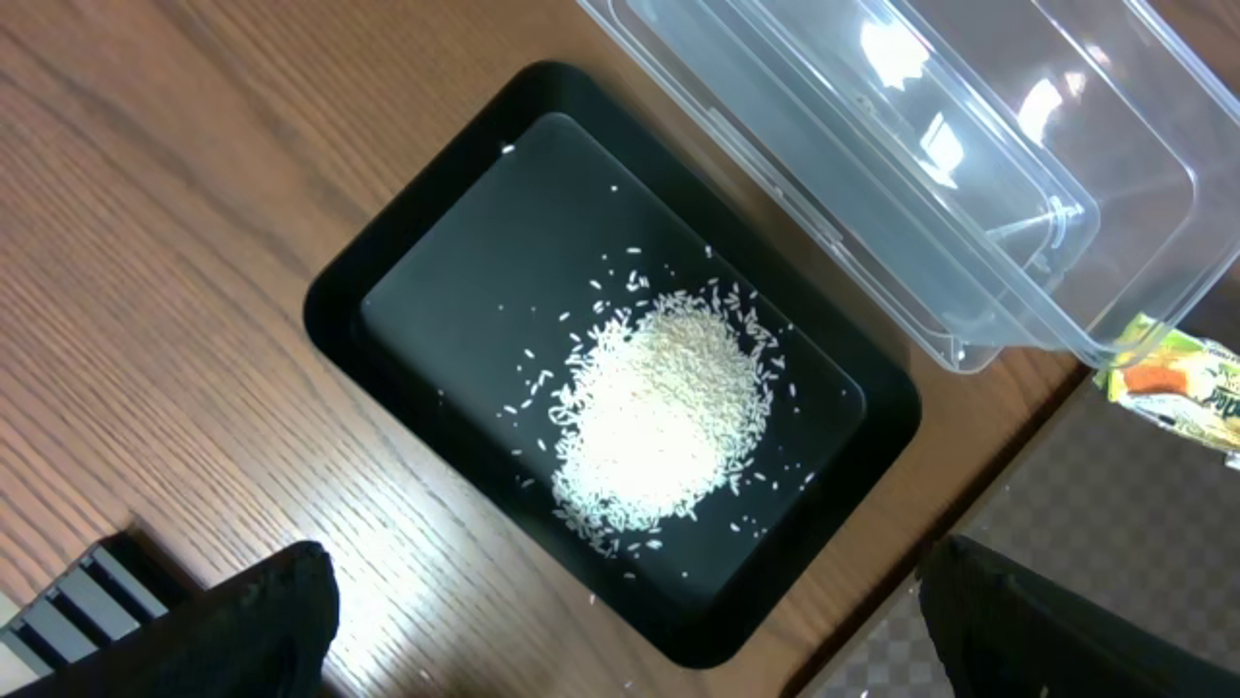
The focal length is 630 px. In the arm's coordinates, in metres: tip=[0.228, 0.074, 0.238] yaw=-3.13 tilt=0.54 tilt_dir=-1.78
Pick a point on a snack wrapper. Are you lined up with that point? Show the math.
Snack wrapper: pixel (1177, 388)
Where the gripper would land: (562, 441)
Error right in the image ≈ 0.351 m
Error up in the image ≈ 0.032 m
Image right, in the arm's axes = (cos(yaw), sin(yaw)) = (cos(-3.13), sin(-3.13)) = (-1.000, -0.012)
Image up, in the arm's axes = (-sin(yaw), cos(yaw)) = (0.012, -1.000)
Move = error right × image right + error up × image up = 0.351 × (-1.000, -0.012) + 0.032 × (0.012, -1.000) = (-0.351, -0.036) m
Goal = tip + move = (0.228, 0.074) + (-0.351, -0.036) = (-0.123, 0.038) m
Length of the move = √((-0.351)² + (-0.036)²) = 0.353 m
Lined up (within 0.02 m)? 0.353 ≥ 0.02, so no
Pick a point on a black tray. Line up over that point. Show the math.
Black tray: pixel (553, 190)
Where the gripper would land: (562, 441)
Error right in the image ≈ -0.007 m
Error up in the image ≈ 0.138 m
Image right, in the arm's axes = (cos(yaw), sin(yaw)) = (cos(-3.13), sin(-3.13)) = (-1.000, -0.012)
Image up, in the arm's axes = (-sin(yaw), cos(yaw)) = (0.012, -1.000)
Move = error right × image right + error up × image up = -0.007 × (-1.000, -0.012) + 0.138 × (0.012, -1.000) = (0.009, -0.138) m
Goal = tip + move = (0.228, 0.074) + (0.009, -0.138) = (0.237, -0.064) m
Length of the move = √(0.009² + (-0.138)²) = 0.138 m
Lined up already (within 0.02 m)? 0.138 ≥ 0.02, so no
